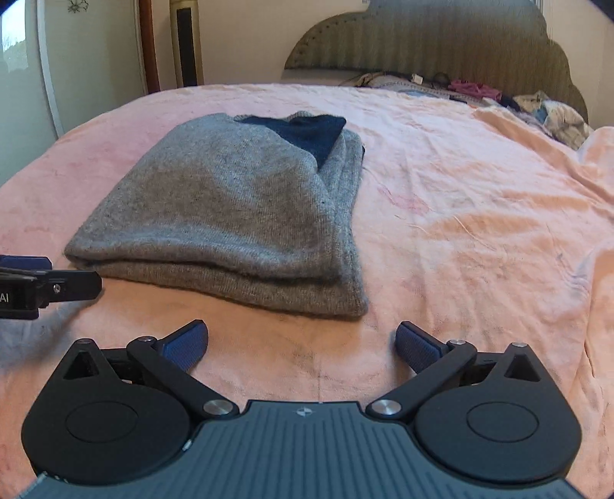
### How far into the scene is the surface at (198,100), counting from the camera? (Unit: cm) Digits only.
55.3

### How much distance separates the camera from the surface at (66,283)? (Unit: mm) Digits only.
123

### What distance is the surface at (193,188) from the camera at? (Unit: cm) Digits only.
18.6

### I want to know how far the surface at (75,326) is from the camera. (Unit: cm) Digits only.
13.4

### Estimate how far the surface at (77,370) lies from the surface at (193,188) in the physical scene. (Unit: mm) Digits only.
151

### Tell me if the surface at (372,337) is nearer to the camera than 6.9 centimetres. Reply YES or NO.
NO

